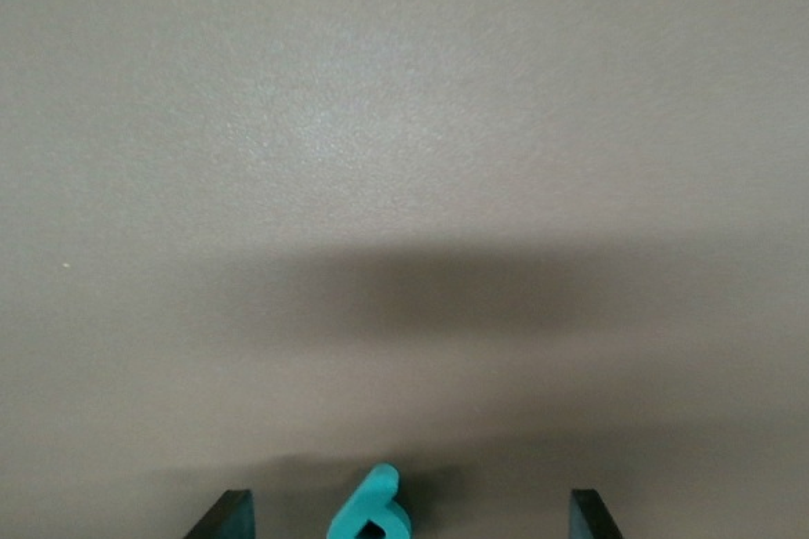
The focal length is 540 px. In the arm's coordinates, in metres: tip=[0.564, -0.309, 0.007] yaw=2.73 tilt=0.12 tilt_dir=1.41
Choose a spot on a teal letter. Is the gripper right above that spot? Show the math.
Teal letter: at (372, 528)
Going straight down, the gripper lands at: (414, 471)
Offset right in the picture ≈ -0.015 m
Offset up in the picture ≈ -0.018 m
Picture right, in the arm's axes = (cos(yaw), sin(yaw)) = (cos(2.73), sin(2.73)) = (-0.916, 0.400)
Picture up, in the arm's axes = (-sin(yaw), cos(yaw)) = (-0.400, -0.916)
Move = offset right * picture right + offset up * picture up = -0.015 * (-0.916, 0.400) + (-0.018) * (-0.400, -0.916) = (0.021, 0.010) m
Goal = tip + move = (0.564, -0.309) + (0.021, 0.010) = (0.585, -0.299) m
Length of the move = sqrt(0.021^2 + 0.010^2) = 0.023 m
Lined up (within 0.02 m)? 0.023 >= 0.02, so no
